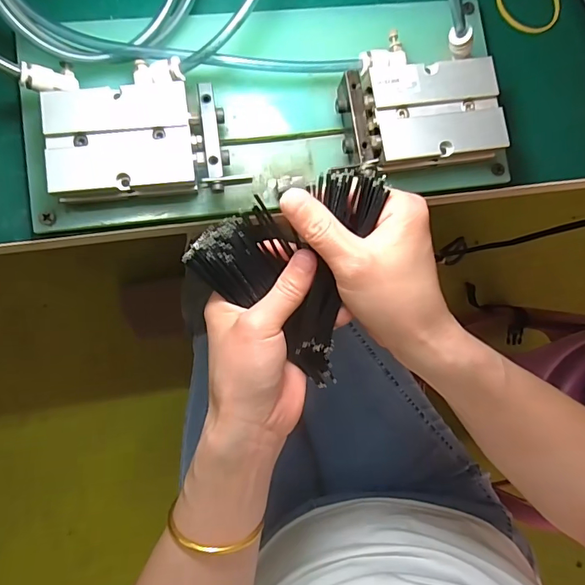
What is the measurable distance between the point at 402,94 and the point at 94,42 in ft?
0.557

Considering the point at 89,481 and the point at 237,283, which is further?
the point at 89,481

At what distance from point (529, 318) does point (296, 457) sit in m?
0.597

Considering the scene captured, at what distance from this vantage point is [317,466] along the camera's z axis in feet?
1.686

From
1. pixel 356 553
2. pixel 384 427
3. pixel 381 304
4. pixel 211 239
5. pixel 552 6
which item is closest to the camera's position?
pixel 381 304

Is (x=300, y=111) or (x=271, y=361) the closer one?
(x=271, y=361)

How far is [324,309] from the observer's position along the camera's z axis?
0.248 m

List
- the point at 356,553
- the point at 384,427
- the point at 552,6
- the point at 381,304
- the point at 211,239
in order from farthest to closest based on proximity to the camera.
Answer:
the point at 384,427 → the point at 356,553 → the point at 552,6 → the point at 211,239 → the point at 381,304

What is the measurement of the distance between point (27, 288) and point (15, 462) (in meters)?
0.372

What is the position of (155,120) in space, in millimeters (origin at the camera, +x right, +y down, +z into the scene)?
(-72, -91, 229)

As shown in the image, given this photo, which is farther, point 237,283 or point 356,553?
point 356,553

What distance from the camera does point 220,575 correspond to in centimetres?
25.8

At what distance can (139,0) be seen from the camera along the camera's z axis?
259 mm

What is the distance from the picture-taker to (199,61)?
9.16 inches

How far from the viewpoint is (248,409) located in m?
0.238

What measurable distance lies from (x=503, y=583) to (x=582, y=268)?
1137 millimetres

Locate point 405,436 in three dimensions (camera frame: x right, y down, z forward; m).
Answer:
(0.124, 0.158, 0.481)

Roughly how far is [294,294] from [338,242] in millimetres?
41

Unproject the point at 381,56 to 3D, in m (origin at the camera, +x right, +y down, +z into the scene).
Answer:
(0.051, -0.135, 0.249)

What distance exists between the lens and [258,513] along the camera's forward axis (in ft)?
0.864

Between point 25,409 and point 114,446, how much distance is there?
0.205 m

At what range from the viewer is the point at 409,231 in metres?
0.225

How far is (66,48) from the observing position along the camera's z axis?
22.5 centimetres
